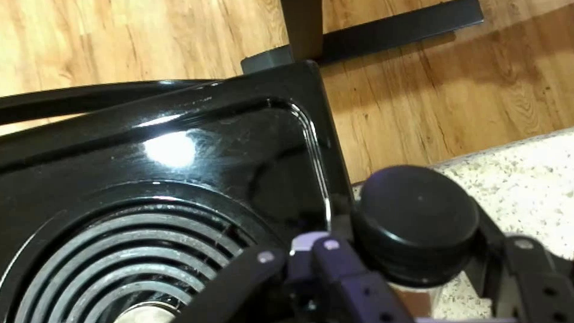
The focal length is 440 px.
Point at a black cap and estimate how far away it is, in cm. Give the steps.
Location: (416, 213)
Endpoints: (356, 207), (471, 245)
Span in pixels = √((471 − 356)² + (245 − 207)²) = 121 px
True span ≈ 3.8 cm
Depth = focal length × true span / span in pixels = 440 × 3.8 / 121 = 13.8 cm
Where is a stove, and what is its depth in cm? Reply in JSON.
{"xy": [102, 205], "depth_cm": 31.9}
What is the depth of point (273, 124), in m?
0.324
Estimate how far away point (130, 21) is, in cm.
122.5
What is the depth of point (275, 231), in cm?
31.8
